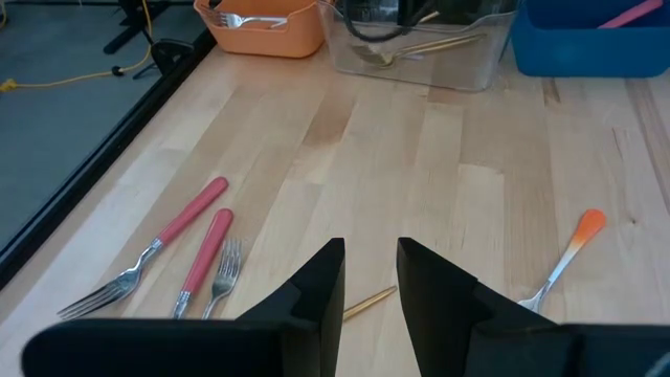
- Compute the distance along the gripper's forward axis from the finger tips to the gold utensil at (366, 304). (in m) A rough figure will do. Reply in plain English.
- The gold utensil at (366, 304) lies ahead of the gripper tips, along the gripper axis, by 0.15m.
